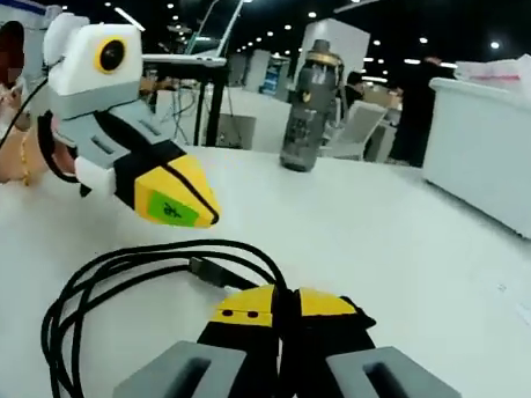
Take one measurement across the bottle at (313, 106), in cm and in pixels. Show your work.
True size: about 7.7 cm
Edge pixels: (292, 101), (333, 111)
Size in pixels = sqrt((333 - 292)^2 + (111 - 101)^2) = 42 px
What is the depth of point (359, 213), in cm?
32.8
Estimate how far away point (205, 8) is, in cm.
127.4
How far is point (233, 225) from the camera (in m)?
0.239
